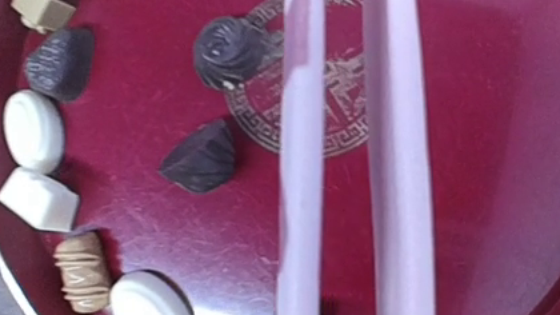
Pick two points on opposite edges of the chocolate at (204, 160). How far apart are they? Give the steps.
True size: about 2.6 cm
Opposite edges: (180, 185), (231, 134)
Size in pixels = sqrt((231 - 180)^2 + (185 - 134)^2) = 72 px
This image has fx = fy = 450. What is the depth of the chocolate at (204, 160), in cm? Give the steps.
Distance from the camera = focal length * true size / size in pixels = 450 * 2.6 / 72 = 16.2 cm
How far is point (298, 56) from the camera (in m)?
0.063
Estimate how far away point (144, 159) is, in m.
0.172
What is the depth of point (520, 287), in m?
0.174
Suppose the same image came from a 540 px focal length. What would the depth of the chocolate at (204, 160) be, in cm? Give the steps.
Distance from the camera = focal length * true size / size in pixels = 540 * 2.6 / 72 = 19.5 cm
